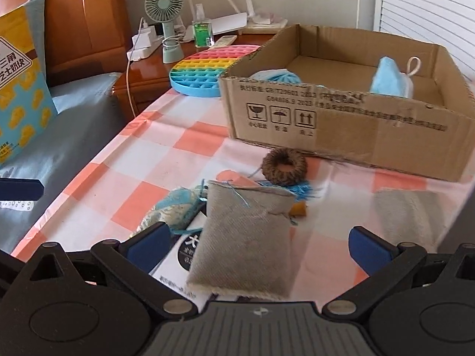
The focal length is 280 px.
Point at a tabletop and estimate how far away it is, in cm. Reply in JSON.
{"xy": [195, 144], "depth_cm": 31.6}
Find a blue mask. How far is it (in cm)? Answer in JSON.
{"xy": [389, 79], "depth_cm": 29.0}
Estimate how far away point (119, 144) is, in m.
0.322
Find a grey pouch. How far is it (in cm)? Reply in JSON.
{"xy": [241, 241], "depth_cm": 17.7}
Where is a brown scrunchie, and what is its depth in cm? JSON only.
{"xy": [284, 166], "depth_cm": 27.3}
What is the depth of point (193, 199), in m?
0.220
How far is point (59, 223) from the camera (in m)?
0.235
